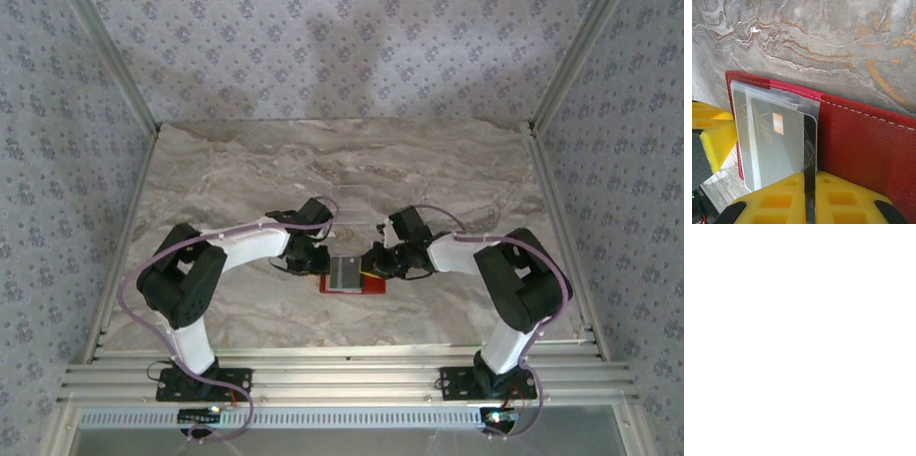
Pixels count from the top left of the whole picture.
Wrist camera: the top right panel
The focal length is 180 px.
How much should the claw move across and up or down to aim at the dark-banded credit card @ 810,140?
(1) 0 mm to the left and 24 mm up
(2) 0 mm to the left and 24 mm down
1
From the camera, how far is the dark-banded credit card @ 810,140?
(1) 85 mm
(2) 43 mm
1
